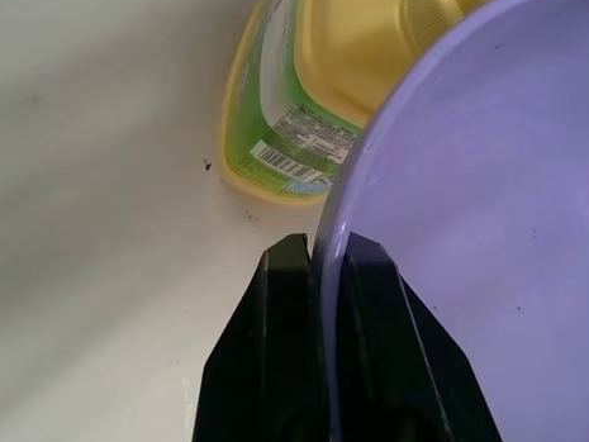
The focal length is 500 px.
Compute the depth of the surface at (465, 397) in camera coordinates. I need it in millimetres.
63 millimetres
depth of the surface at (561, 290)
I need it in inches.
5.3 inches
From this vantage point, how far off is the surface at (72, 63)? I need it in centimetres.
25.6 centimetres
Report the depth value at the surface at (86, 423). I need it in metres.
0.235 metres
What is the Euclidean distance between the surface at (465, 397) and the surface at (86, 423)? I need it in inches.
8.7 inches
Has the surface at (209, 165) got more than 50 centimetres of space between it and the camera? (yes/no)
no
